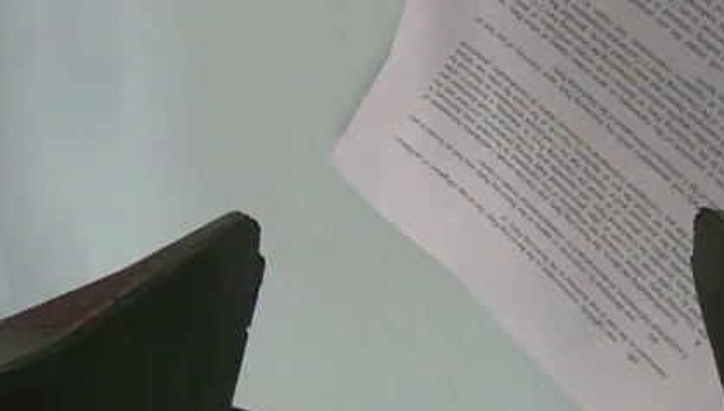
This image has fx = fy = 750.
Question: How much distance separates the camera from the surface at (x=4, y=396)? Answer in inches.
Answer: 3.0 in.

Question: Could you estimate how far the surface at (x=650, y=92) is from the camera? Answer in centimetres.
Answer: It's 28.3 cm away.

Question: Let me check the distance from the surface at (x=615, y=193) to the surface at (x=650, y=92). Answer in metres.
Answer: Approximately 0.045 m.

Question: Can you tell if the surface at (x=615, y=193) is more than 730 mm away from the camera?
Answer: no

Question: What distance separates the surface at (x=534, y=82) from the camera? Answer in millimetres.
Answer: About 312 mm.

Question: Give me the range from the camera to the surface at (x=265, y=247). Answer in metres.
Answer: Roughly 0.432 m.

